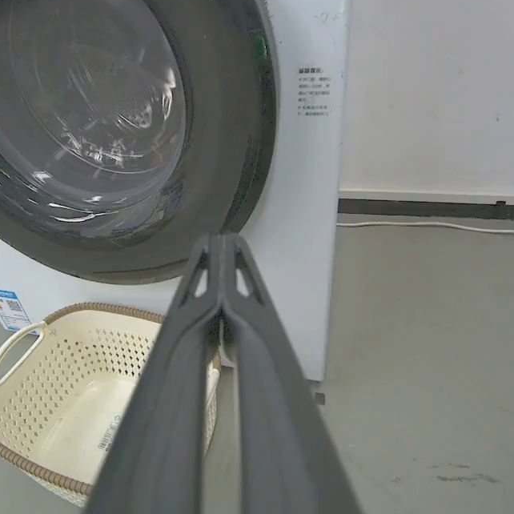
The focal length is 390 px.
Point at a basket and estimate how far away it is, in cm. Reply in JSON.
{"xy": [45, 416], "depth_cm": 60.5}
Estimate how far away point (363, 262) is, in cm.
87.9
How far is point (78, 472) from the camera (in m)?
0.55
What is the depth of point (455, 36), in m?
0.77
